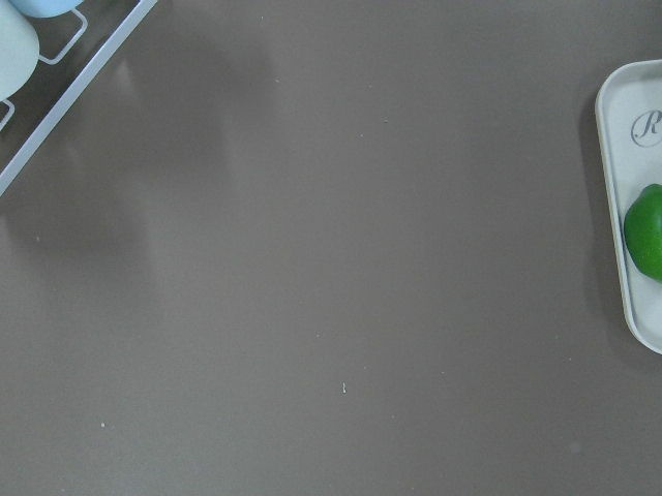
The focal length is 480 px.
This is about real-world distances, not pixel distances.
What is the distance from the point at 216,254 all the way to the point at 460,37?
25.5 cm

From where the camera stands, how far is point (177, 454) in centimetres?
36.6

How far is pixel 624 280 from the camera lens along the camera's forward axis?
1.162ft

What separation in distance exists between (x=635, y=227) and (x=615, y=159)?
6.1 cm

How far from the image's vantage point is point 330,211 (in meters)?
0.37

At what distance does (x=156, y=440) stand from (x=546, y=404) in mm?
297

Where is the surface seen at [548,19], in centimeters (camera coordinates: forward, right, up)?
(37.5, 17.0, 18.1)

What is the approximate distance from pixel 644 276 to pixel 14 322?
483mm

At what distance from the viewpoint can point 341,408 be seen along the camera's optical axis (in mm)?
365

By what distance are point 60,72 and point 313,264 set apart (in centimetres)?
25.1

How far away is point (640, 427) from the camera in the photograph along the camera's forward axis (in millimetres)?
360

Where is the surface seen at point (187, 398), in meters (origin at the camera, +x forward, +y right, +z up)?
(0.367, -0.110, -0.113)

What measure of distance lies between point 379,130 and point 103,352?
0.896 feet

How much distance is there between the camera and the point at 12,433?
369 millimetres

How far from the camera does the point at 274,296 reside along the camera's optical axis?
1.213 ft

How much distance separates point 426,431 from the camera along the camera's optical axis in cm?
36.3

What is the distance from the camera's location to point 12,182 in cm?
37.8

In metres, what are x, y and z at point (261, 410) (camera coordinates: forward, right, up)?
(0.366, -0.053, -0.122)
